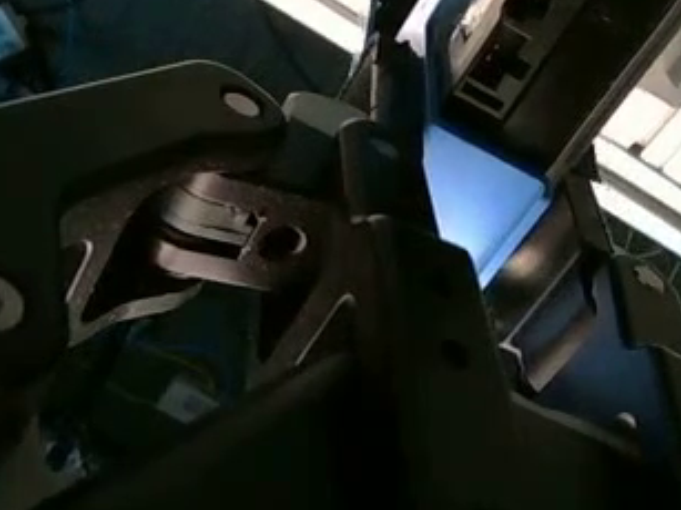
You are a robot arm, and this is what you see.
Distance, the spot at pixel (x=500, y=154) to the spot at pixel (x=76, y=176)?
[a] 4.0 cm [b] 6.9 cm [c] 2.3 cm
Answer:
[b] 6.9 cm
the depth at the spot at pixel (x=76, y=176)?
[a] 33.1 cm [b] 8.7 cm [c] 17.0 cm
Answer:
[b] 8.7 cm
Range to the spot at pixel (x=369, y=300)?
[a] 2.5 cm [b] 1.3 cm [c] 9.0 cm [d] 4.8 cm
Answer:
[c] 9.0 cm
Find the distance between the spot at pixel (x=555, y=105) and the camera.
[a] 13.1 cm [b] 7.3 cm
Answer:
[a] 13.1 cm
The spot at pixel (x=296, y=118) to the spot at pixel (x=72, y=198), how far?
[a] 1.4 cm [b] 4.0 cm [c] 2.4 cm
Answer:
[b] 4.0 cm
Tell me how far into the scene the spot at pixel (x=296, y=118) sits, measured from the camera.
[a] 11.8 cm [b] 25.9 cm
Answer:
[a] 11.8 cm
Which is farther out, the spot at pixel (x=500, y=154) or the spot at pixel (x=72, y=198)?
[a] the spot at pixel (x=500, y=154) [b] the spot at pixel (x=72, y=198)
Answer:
[a] the spot at pixel (x=500, y=154)
